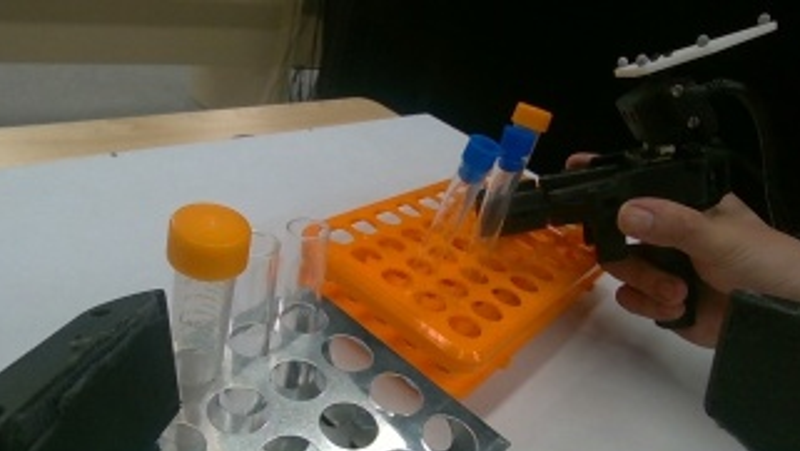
Suppose the image were accidentally flipped horizontally. Would the blue cap @ [517, 135] then show up to the left or right of the orange cap @ [210, 232]? left
Measured horizontally, which is nearer the left border of the photo: the orange cap @ [210, 232] or the blue cap @ [517, 135]? the orange cap
Of the statements the blue cap @ [517, 135] is nearer or the orange cap @ [210, 232] is nearer, regarding closeness to the lens, which one is an error? the blue cap is nearer
